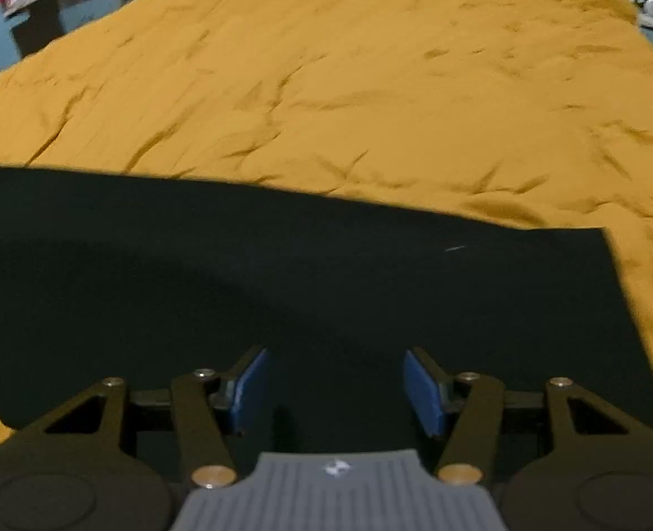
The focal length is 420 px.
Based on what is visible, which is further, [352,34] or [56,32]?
[56,32]

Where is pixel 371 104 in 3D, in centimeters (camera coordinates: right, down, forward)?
(4.7, -16.9, 41.8)

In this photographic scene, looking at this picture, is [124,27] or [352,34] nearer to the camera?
[352,34]

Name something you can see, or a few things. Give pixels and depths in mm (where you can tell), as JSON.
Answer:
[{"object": "pants", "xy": [287, 283]}, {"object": "bed", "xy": [372, 65], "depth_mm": 502}]

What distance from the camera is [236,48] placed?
625mm

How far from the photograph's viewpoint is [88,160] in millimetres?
416

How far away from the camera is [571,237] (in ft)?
0.76

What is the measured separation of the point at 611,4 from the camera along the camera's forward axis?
2.713 ft

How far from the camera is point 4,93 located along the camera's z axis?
0.62 metres

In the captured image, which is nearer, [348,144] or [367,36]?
[348,144]

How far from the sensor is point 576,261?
0.715 ft

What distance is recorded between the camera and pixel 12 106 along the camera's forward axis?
58.7 centimetres

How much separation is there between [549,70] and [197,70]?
1.699ft

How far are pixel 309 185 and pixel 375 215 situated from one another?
75mm

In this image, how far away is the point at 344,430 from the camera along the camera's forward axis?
0.494 feet

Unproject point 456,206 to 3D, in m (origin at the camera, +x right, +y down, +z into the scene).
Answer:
(0.095, -0.043, 0.294)

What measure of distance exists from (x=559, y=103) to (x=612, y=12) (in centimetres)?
87.7

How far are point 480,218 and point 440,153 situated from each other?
8.7 cm
